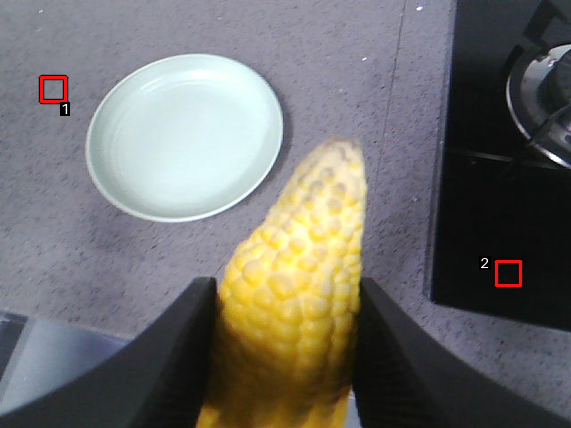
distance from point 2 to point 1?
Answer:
51.8 centimeters
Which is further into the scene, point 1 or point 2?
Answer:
point 1
